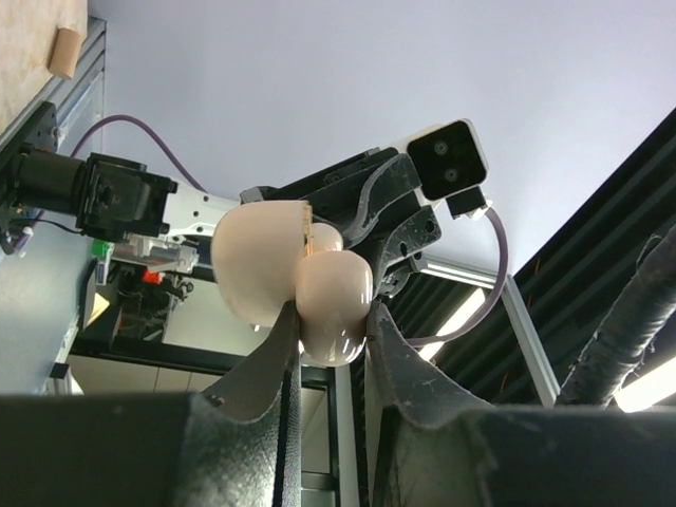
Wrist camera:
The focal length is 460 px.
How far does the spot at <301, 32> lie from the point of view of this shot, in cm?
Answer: roughly 68.6 centimetres
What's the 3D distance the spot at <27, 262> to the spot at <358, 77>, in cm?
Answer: roughly 54.9 centimetres
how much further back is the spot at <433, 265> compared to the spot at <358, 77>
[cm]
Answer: roughly 31.2 centimetres
